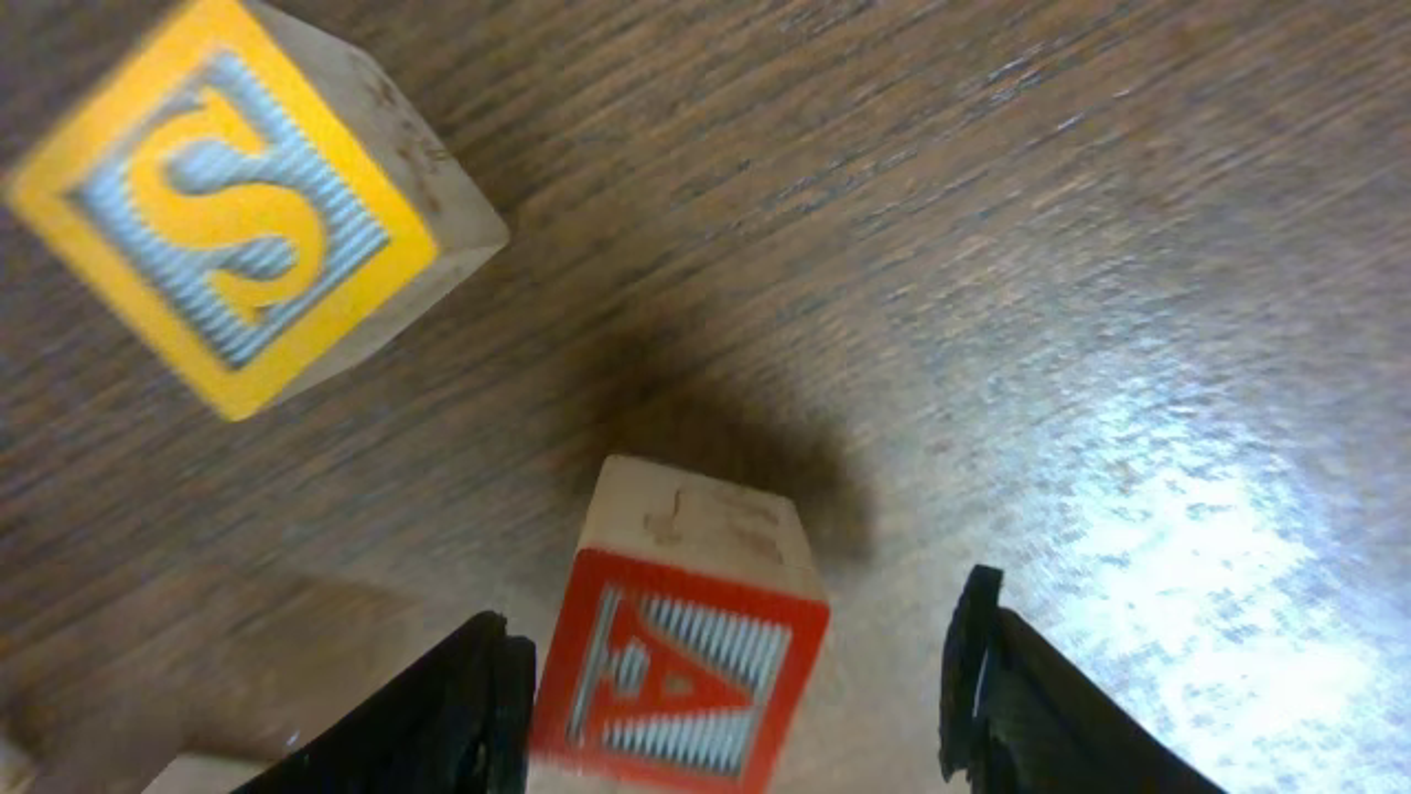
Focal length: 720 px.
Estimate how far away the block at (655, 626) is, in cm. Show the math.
Physical size ≈ 2.9 cm
Edges: (565, 601), (809, 669)
Apparent size = √((809 - 565)² + (669 - 601)²) = 253 px
Distance from the camera = focal length · physical size / apparent size = 720 · 2.9 / 253 = 8.3 cm
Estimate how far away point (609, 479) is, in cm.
9.9
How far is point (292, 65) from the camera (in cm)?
6.5
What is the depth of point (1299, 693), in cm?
12.2
